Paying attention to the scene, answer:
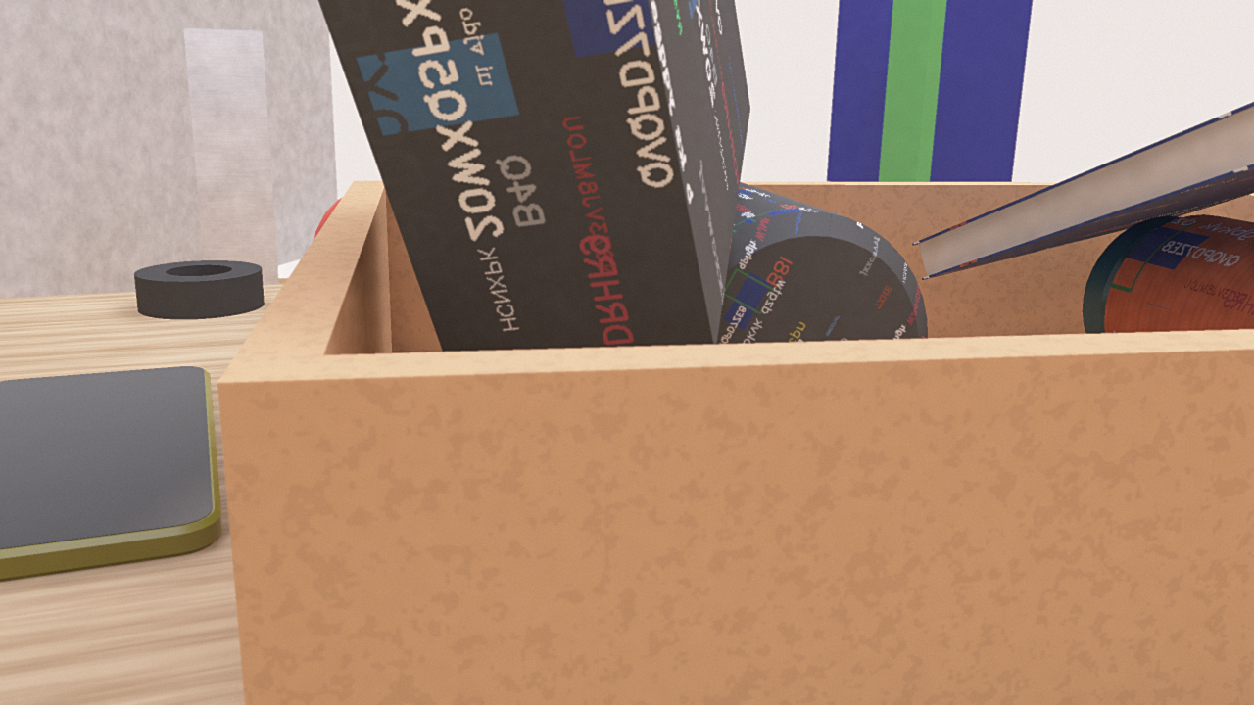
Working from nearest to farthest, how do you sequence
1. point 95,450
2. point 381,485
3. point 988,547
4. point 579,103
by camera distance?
point 381,485 < point 988,547 < point 579,103 < point 95,450

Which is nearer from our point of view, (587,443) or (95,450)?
(587,443)

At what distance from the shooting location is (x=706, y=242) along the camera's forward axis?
0.237 meters

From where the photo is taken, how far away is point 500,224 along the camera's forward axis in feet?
0.735

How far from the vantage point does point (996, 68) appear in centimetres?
321.2

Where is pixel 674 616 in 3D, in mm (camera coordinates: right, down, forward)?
(8, 44, 171)

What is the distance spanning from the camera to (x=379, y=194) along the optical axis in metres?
0.384

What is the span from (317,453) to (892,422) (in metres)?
0.092

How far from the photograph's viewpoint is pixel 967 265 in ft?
1.307

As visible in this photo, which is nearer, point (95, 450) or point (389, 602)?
point (389, 602)

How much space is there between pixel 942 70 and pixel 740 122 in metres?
3.069

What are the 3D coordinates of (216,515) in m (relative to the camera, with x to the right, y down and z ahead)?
(-0.106, 0.042, 0.265)

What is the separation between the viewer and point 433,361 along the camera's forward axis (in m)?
0.160

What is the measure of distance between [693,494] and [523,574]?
0.098 ft

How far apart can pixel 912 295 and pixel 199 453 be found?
215 mm

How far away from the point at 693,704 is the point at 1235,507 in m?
0.105

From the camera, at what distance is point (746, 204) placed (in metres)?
0.310

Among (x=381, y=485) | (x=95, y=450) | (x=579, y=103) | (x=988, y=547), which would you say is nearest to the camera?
(x=381, y=485)

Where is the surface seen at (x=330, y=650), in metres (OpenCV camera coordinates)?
(-0.047, 0.047, 0.161)

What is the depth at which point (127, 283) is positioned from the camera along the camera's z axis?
3.896 metres

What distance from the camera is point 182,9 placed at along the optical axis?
4080mm

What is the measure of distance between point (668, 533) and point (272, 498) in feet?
0.202

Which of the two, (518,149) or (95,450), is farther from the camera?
(95,450)
